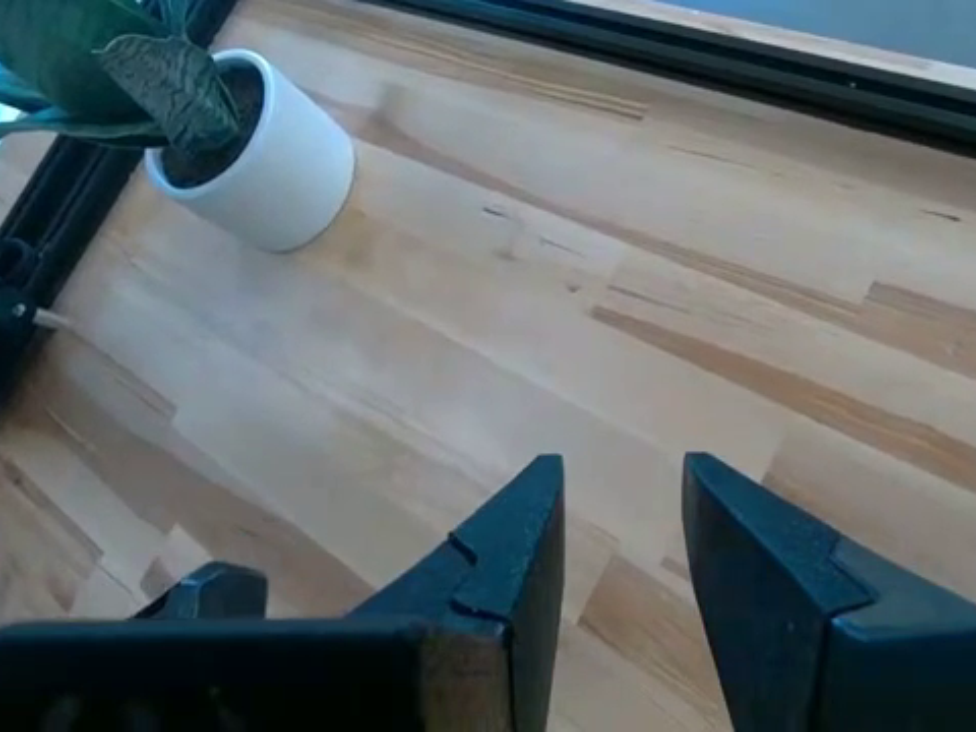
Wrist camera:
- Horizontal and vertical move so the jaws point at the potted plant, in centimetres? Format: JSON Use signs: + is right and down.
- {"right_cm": -21.1, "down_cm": -7.9}
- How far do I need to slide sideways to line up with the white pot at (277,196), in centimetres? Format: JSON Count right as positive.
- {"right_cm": -18.4}
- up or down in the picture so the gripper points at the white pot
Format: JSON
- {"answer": "up"}
